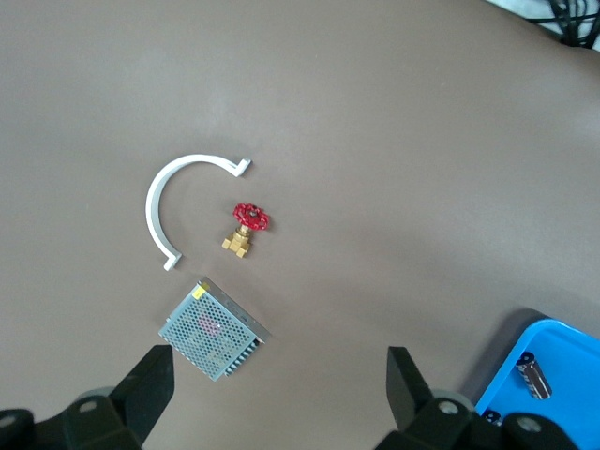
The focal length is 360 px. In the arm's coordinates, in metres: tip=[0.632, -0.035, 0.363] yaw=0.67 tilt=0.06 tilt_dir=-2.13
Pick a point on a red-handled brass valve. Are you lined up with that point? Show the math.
Red-handled brass valve: pixel (250, 217)
Spot straight below the gripper: (309, 244)
Error right in the picture ≈ -0.078 m
Error up in the picture ≈ 0.044 m
Picture right, in the arm's axes = (cos(yaw), sin(yaw)) = (cos(0.67), sin(0.67)) = (0.784, 0.621)
Picture up, in the arm's axes = (-sin(yaw), cos(yaw)) = (-0.621, 0.784)
Move = error right · picture right + error up · picture up = -0.078 · (0.784, 0.621) + 0.044 · (-0.621, 0.784) = (-0.088, -0.014) m
Target = tip + move = (0.632, -0.035) + (-0.088, -0.014) = (0.544, -0.049) m
Length of the move = √((-0.088)² + (-0.014)²) = 0.089 m
Lined up (within 0.02 m)? 0.089 ≥ 0.02, so no
